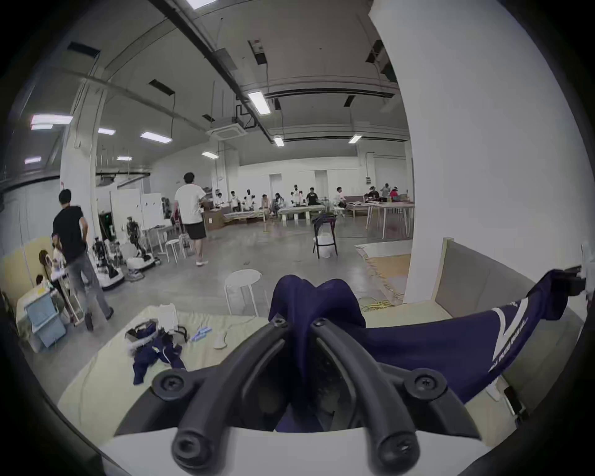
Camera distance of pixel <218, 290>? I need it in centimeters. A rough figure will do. Approx. 217 cm.
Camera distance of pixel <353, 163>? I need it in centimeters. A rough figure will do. Approx. 647 cm.
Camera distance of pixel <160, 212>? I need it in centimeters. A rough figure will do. Approx. 437 cm.
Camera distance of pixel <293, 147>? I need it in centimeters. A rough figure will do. Approx. 666 cm.
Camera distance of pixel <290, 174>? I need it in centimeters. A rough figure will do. Approx. 673 cm.
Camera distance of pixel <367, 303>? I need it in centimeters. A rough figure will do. Approx. 166 cm.
